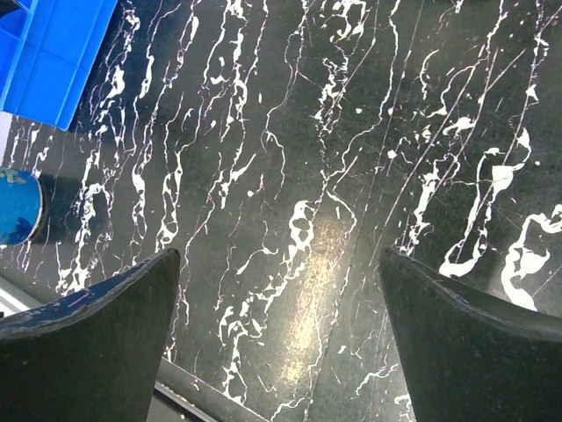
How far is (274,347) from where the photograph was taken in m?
0.312

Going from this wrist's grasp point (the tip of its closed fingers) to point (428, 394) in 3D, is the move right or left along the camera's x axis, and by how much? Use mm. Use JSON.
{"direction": "right", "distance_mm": 44}

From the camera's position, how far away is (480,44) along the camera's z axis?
256 millimetres

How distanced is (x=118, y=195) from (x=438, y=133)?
361 mm

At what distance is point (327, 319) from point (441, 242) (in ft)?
0.366

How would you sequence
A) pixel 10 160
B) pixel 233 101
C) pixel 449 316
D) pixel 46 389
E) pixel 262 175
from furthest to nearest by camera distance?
pixel 10 160, pixel 233 101, pixel 262 175, pixel 449 316, pixel 46 389

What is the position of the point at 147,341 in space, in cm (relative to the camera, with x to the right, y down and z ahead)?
(-4.6, 4.2, 11.4)

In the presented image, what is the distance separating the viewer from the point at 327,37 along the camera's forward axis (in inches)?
12.30

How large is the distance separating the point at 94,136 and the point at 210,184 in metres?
0.208

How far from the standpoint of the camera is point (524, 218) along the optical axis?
0.236 metres

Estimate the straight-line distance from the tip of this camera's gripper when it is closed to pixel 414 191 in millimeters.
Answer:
163

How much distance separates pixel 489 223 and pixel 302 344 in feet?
0.586

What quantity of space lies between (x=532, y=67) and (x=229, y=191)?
267 millimetres

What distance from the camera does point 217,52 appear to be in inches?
14.50

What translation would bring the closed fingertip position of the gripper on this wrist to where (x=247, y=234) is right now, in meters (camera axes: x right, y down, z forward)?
(-0.034, 0.000, 0.185)

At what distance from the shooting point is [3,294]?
0.515 m

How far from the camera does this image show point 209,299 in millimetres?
349

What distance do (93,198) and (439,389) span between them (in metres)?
0.458

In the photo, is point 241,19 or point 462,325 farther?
point 241,19

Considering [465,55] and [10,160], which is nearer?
[465,55]

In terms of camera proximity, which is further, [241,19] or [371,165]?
[241,19]

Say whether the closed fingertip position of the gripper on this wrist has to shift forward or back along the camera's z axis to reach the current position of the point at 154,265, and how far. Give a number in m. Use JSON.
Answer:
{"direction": "back", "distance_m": 0.028}

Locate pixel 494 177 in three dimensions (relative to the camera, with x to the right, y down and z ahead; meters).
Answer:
(0.152, -0.027, 0.246)

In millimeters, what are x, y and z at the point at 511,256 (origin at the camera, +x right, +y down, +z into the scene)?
(158, 29, 238)

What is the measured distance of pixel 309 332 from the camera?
0.299 meters

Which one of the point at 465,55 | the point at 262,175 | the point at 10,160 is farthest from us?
the point at 10,160

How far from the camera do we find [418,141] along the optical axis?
0.271 metres
